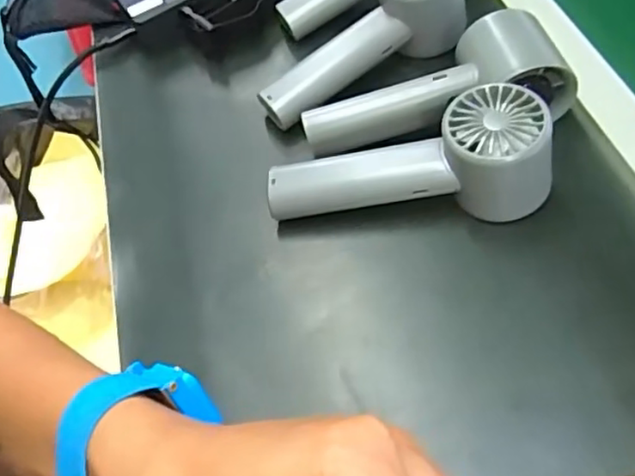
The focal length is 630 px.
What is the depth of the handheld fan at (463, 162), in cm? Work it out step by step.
Opposite edges: (268, 176), (553, 176)
True size ≈ 16.2 cm
Size in the image = 553 - 268 = 285 px
Depth = focal length · true size / size in the image = 630 · 16.2 / 285 = 35.8 cm
